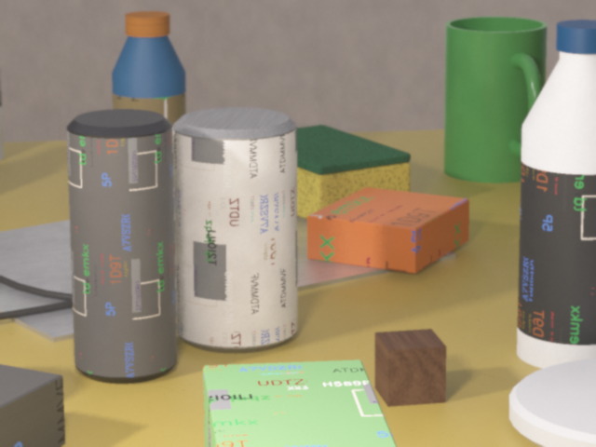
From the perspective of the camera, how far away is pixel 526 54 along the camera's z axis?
1446 millimetres

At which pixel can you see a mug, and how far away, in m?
(490, 94), 1.448 m

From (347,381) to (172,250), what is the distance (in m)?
0.251

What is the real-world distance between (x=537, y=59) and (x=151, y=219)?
0.506 m

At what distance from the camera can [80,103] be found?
4830 mm

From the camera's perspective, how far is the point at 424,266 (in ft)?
4.066

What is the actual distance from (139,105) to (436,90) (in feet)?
9.582

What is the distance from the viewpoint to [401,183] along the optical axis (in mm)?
1366

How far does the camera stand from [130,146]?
39.80 inches

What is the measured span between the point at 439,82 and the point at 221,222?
3.203m

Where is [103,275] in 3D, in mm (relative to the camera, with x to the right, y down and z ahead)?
(-97, 26, 1027)

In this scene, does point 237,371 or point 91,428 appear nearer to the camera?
point 237,371

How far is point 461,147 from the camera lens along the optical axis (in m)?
1.468

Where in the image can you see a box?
[388,229]

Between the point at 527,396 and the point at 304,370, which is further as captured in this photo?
the point at 527,396

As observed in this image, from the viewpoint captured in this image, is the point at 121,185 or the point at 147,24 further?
the point at 147,24

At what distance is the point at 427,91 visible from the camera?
4.264 metres

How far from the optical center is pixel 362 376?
0.819 meters

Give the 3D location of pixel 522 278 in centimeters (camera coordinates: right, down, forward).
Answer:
(11.8, 2.9, 107.0)
